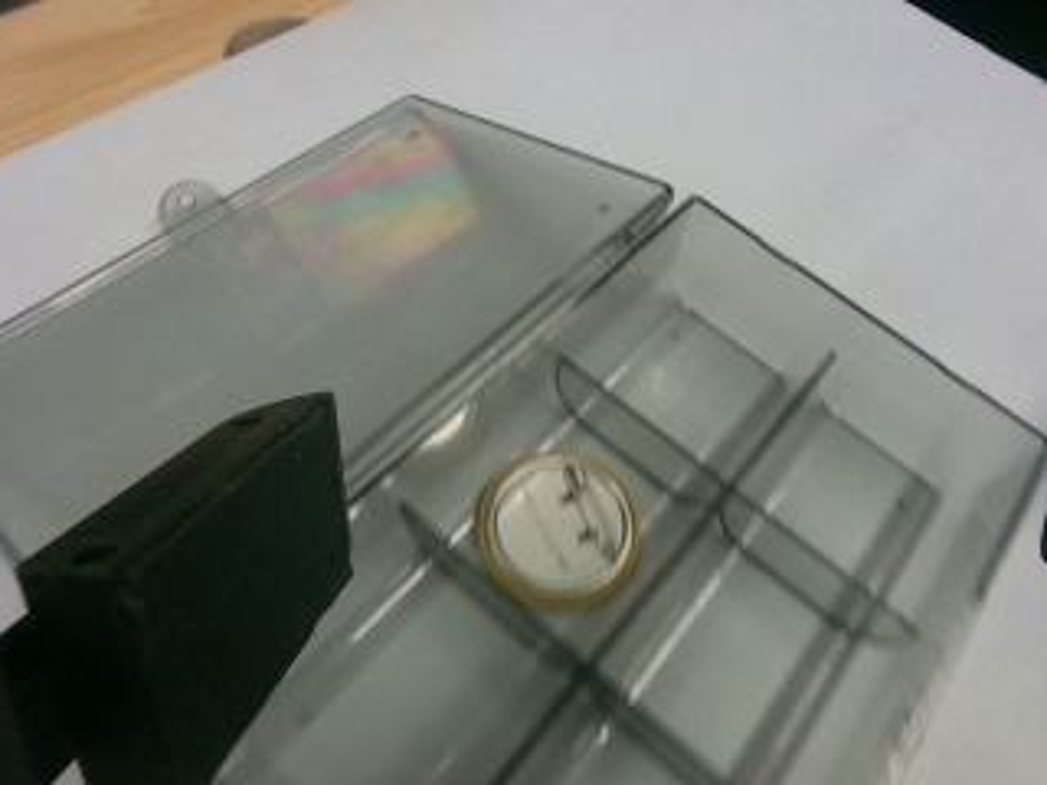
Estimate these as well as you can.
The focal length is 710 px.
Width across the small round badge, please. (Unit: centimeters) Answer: about 4.3 cm
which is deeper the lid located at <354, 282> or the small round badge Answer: the lid
